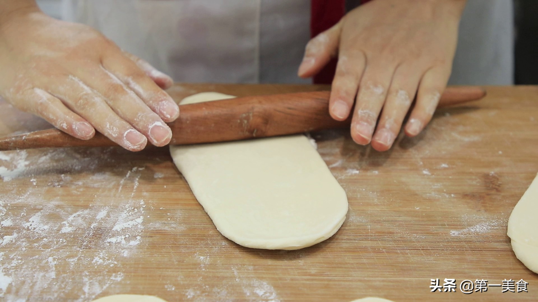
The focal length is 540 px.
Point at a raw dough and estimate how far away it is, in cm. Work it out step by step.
Position in the image: (263, 189)
Edge pixels: (170, 147), (341, 224)
Size in pixels = √((341 - 170)² + (224 - 147)²) = 188 px
Physical size ≈ 13.0 cm
Depth = focal length × physical size / size in pixels = 540 × 13.0 / 188 = 37.3 cm
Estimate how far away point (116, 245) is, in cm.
35.0
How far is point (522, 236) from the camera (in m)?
0.346
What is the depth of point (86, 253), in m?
0.344
